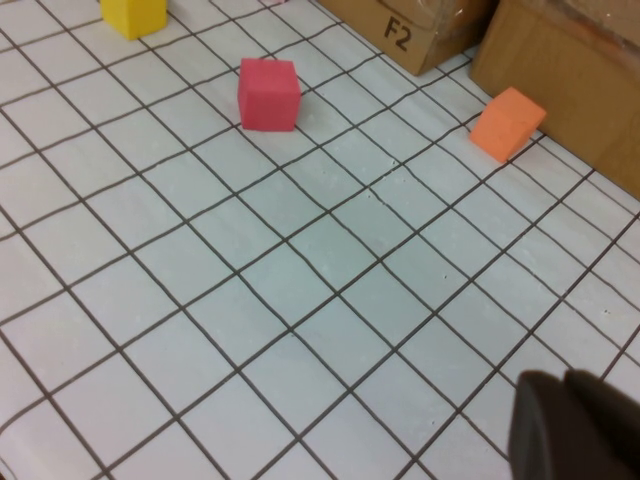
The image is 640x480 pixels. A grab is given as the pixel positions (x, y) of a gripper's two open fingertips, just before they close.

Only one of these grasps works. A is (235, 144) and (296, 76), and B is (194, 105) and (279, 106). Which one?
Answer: A

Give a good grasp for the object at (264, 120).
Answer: [[222, 104], [304, 107]]

